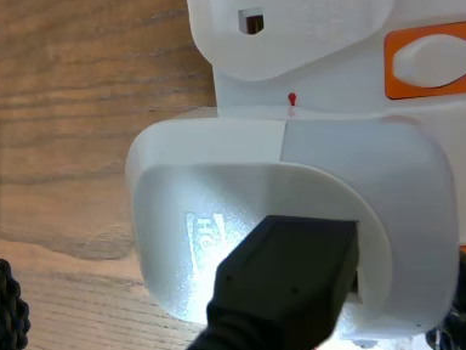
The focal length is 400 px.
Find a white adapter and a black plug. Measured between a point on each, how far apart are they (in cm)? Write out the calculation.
White adapter: pixel (344, 16), depth ≈ 8.7 cm
Black plug: pixel (287, 272), depth ≈ 5.3 cm
Gap across the image ≈ 5.0 cm
Depth gap = 8.7 − 5.3 = 3.4 cm
Total distance = √(gap across the image² + depth gap²) = √(5.0² + 3.4²) = 6.0 cm
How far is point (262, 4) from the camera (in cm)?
9.3
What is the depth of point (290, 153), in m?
0.071
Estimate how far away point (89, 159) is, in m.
0.163
